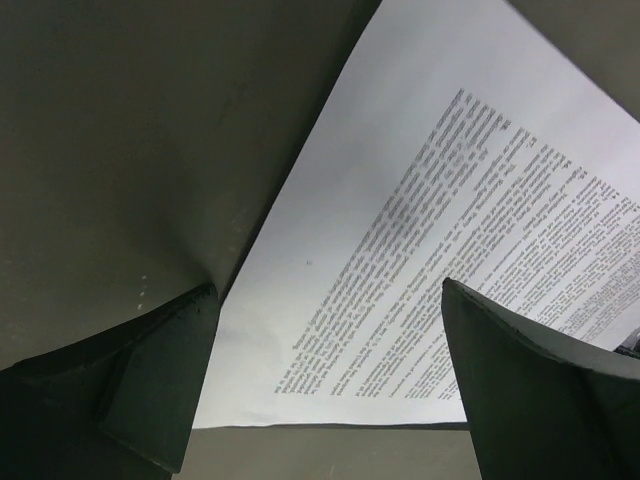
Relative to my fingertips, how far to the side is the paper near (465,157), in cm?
5.6 cm to the right

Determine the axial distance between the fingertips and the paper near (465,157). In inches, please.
1.7 in

